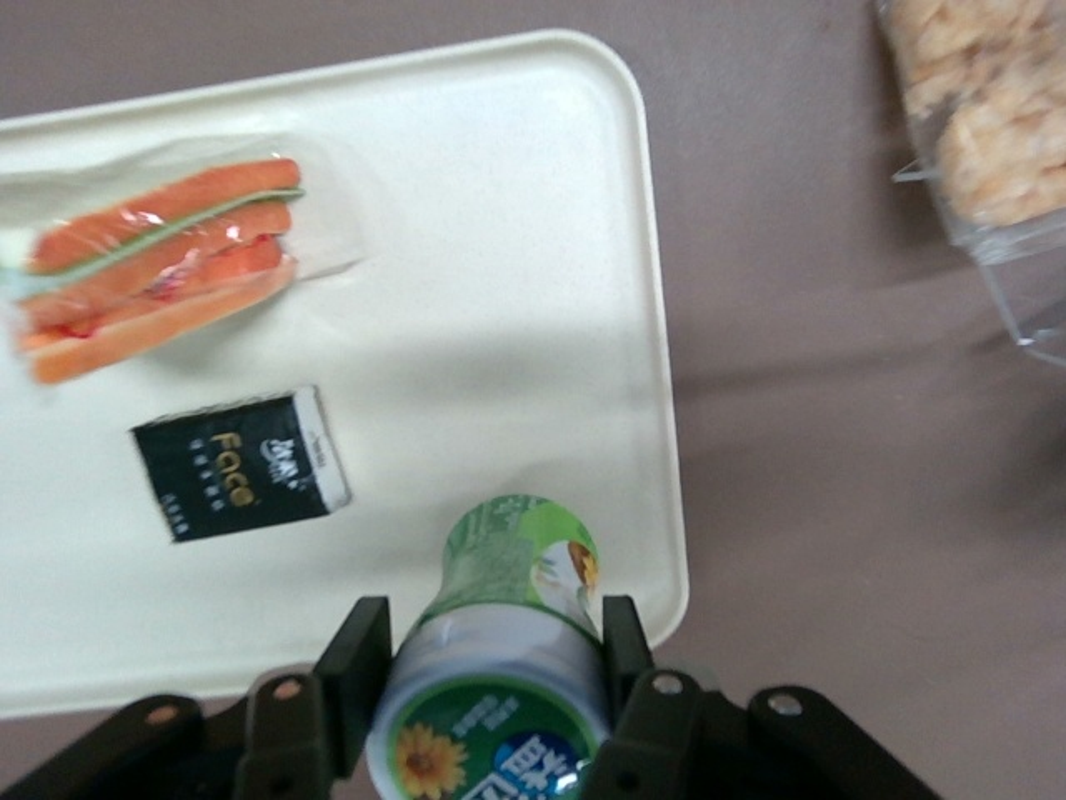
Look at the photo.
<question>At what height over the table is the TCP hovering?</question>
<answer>14 cm</answer>
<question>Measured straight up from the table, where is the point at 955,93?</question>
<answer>4 cm</answer>
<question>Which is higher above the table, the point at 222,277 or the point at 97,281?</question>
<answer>the point at 97,281</answer>
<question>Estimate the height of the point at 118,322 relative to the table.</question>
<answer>8 cm</answer>
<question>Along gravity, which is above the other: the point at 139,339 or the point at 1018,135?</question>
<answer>the point at 139,339</answer>
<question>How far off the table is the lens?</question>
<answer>28 cm</answer>
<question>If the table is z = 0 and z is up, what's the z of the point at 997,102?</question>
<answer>5 cm</answer>
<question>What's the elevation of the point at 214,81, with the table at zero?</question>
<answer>0 cm</answer>
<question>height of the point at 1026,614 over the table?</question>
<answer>0 cm</answer>
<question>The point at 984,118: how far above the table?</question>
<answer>5 cm</answer>
